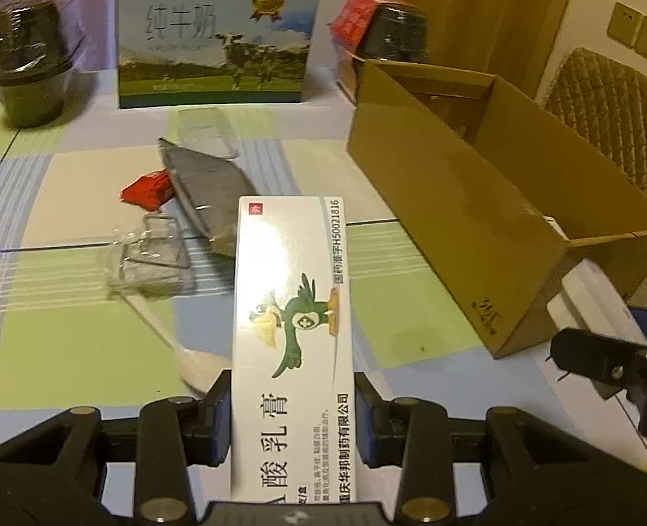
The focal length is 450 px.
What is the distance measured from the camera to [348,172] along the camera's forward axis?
53.3 centimetres

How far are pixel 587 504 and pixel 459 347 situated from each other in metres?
0.320

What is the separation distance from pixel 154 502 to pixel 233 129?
55.3cm

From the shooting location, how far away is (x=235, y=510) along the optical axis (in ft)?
0.195

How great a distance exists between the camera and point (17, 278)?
325mm

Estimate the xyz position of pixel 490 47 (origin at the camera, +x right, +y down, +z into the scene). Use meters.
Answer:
(0.382, -0.484, 0.884)

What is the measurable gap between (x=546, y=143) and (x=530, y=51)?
23.80 inches

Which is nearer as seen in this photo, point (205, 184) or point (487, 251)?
point (487, 251)

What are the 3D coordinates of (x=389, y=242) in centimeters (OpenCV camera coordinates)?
(6.7, -2.1, 45.3)

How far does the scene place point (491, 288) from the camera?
1.161 feet

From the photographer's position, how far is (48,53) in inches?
17.23

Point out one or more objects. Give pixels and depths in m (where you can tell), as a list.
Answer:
- small red packet [148, 189]: 0.415 m
- silver bag [208, 191]: 0.375 m
- table [4, 323]: 0.290 m
- clear wrapper [148, 263]
- long white medicine box [292, 311]: 0.140 m
- milk carton box [217, 44]: 0.546 m

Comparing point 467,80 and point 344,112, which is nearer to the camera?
point 467,80

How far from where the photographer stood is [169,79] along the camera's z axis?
1.824ft

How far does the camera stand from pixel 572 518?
5.2cm

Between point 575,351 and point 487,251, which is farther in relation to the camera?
point 487,251

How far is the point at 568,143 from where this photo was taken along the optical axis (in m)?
0.469
